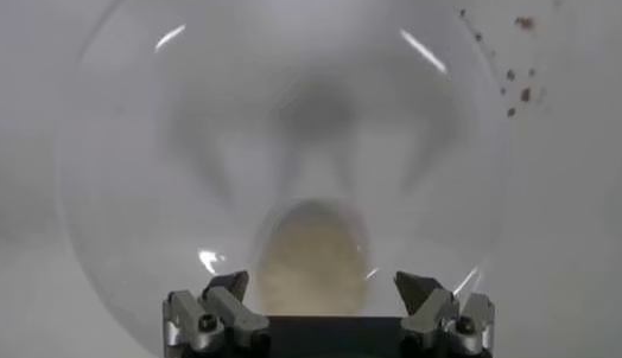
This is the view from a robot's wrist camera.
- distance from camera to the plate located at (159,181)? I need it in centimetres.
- 28.0 cm
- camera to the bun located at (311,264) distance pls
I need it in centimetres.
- 29.0 cm
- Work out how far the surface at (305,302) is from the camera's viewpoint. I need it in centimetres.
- 28.9 cm
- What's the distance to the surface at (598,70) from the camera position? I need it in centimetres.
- 31.1 cm
